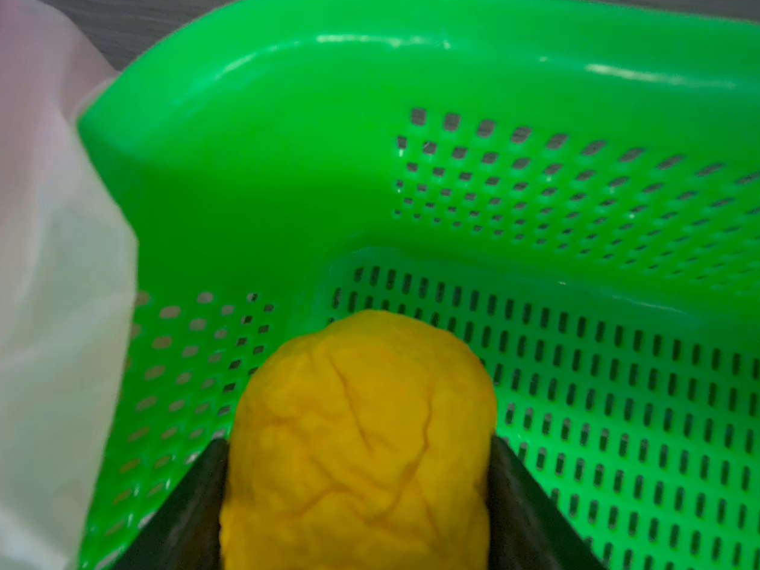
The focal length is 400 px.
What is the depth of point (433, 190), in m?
0.12
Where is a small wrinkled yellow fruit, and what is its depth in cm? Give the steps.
Location: (366, 412)
Edge pixels: (231, 447), (489, 447)
Apparent size = 489 − 231 = 258 px
Real size ≈ 5.4 cm
Depth = focal length × real size ÷ apparent size = 400 × 5.4 ÷ 258 = 8.4 cm
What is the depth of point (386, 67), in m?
0.08
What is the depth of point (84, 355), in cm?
6.6
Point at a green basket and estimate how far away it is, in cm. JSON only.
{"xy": [656, 199], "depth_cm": 9.4}
